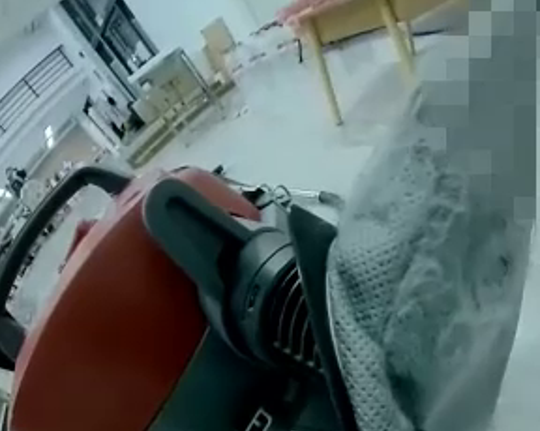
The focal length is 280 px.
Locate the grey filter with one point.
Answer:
[435,250]

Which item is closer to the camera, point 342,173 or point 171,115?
point 342,173

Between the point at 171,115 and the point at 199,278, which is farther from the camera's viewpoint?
the point at 171,115

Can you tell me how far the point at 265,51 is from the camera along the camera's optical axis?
12.511ft

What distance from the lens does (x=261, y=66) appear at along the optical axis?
4.031m

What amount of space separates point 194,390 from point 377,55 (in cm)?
225.8

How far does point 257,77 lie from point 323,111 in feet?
7.867

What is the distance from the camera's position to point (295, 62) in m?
3.230

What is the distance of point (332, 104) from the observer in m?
1.195

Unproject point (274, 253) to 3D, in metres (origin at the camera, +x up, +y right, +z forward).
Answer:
(-0.015, 0.002, 0.116)

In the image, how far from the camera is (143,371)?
0.405 ft

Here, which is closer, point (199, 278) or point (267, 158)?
point (199, 278)

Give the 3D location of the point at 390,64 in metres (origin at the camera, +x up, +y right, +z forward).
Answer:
(0.931, 0.629, 1.571)

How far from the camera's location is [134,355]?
4.87 inches

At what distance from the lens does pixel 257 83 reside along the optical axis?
3436 millimetres

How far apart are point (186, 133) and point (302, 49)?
1.598 metres

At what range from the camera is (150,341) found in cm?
12.7

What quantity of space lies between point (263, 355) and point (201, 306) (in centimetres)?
4.4
